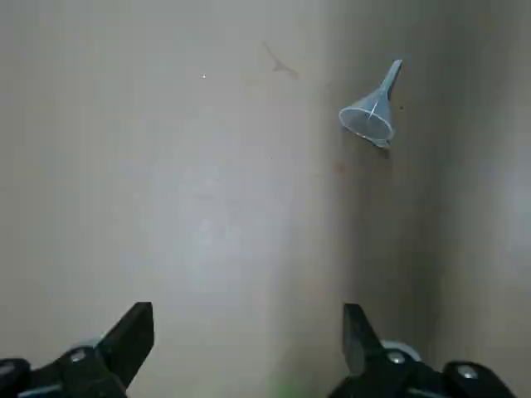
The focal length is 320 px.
Prompt: Which side of the fingers is the funnel on, and how far over? A rough figure will do.
Response: right: 17 cm

Prompt: Forward distance along the approach axis, fingertips to the funnel? A rough figure will do.
Response: 39 cm

